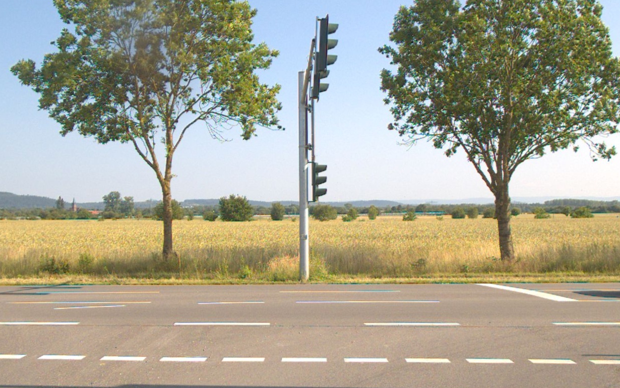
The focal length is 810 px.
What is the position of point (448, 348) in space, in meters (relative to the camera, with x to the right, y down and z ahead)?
(1.68, 1.78, 9.83)

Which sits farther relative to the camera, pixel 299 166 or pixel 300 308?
pixel 299 166

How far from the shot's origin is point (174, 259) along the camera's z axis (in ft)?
109

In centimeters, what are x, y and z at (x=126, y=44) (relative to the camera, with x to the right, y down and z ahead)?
(-709, -552, 3156)

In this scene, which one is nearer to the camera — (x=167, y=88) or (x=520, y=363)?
(x=520, y=363)

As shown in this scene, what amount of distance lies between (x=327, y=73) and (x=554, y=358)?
46.2 ft

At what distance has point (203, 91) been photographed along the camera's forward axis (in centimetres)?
3189

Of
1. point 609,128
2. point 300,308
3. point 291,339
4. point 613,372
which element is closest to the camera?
point 613,372

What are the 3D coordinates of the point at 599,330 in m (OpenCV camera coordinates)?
(4.23, 1.90, 11.92)

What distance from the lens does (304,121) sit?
25080mm

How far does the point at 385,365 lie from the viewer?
8.74 m

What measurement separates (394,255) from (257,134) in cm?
862

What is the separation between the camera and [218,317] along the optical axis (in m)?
13.6

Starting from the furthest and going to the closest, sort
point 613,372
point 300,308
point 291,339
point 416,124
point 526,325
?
1. point 416,124
2. point 300,308
3. point 526,325
4. point 291,339
5. point 613,372

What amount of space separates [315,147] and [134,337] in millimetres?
14526

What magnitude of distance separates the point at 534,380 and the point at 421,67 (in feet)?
95.8

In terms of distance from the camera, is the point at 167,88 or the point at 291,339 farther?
the point at 167,88

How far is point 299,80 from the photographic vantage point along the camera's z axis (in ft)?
82.3

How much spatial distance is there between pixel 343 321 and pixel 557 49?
2632cm

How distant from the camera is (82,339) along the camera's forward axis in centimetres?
1061

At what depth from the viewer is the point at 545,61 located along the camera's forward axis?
3525 cm

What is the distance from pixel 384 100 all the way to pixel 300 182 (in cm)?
1153

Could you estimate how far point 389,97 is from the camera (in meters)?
35.8
